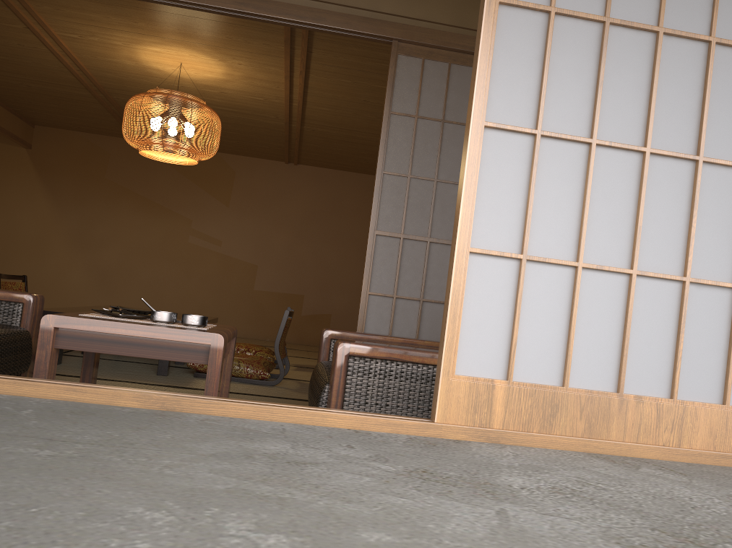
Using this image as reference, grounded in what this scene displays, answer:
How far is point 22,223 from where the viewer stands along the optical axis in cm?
852

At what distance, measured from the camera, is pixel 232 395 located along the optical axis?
390cm

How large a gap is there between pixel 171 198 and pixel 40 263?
6.29ft

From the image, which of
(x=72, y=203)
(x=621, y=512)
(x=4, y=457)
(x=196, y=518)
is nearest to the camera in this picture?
(x=196, y=518)

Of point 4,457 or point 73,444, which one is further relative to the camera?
point 73,444

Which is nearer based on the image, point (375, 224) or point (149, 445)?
point (149, 445)

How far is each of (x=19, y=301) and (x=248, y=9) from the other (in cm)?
165

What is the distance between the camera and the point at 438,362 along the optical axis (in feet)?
4.72

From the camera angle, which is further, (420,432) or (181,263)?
(181,263)

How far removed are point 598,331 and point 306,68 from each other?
325 cm

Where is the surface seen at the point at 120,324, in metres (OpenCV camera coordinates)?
(-0.74, 0.15, 1.93)

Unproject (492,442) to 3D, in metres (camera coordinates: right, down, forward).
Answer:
(0.28, 0.37, 1.41)

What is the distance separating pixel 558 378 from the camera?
3205mm

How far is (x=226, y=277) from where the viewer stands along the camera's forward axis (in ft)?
28.9

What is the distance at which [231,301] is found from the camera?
8.82m

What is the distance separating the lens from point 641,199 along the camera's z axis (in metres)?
1.49

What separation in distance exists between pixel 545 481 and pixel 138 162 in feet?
28.0

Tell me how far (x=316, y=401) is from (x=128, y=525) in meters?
1.37

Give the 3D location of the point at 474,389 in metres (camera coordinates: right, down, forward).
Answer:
(0.24, 0.26, 1.41)

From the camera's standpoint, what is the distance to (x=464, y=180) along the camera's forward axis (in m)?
1.43

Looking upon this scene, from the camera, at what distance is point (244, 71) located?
551cm

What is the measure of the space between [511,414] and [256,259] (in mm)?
7697

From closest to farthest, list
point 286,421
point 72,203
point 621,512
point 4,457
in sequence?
point 4,457
point 621,512
point 286,421
point 72,203
